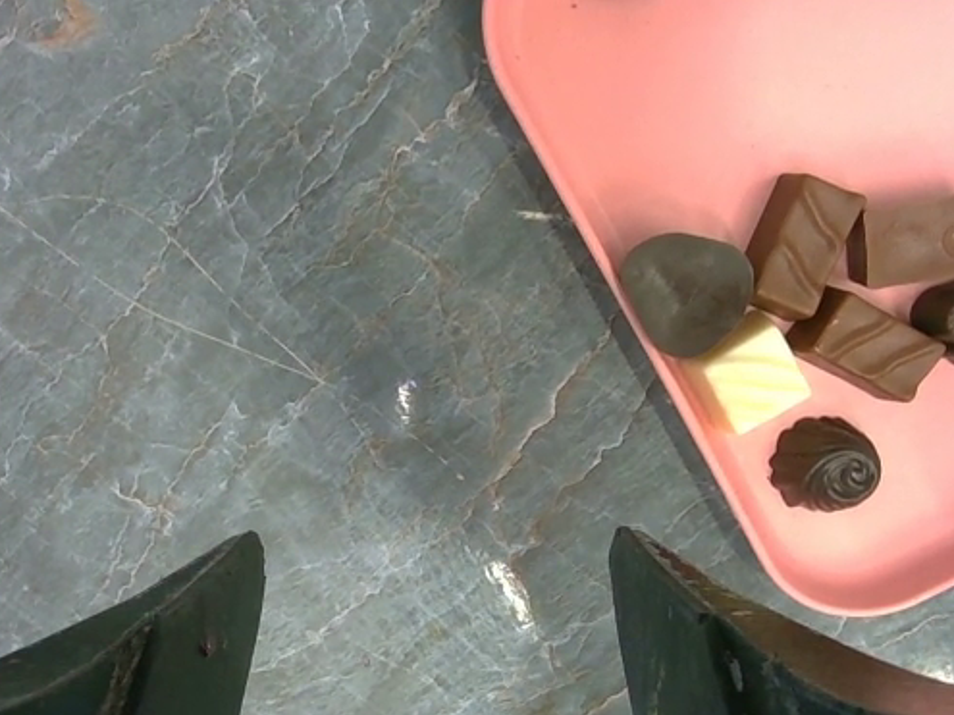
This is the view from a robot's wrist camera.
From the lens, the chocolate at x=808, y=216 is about one hundred ninety-four millimetres away.
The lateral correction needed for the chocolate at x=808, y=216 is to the right.
